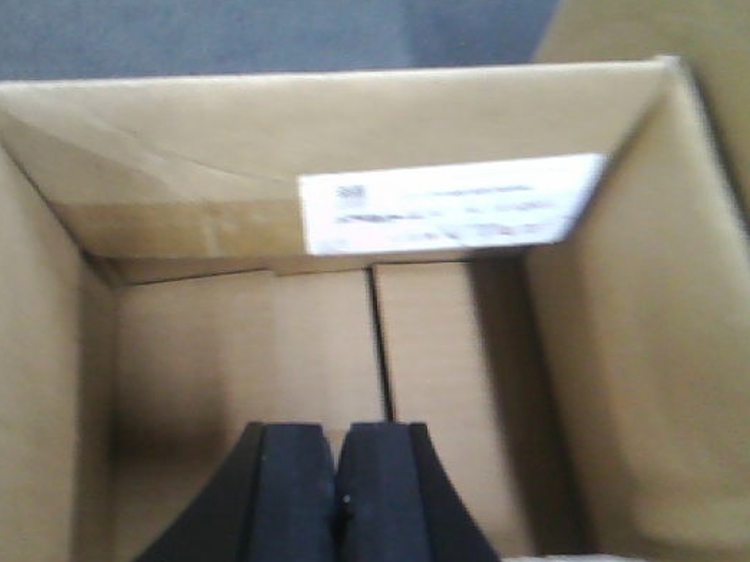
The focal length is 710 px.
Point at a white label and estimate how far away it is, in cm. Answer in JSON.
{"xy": [518, 202], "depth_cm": 25.4}
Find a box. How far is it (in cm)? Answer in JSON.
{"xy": [135, 306], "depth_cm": 33.3}
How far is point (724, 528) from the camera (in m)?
0.210
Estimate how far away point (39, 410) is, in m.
0.226
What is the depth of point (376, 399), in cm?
30.1
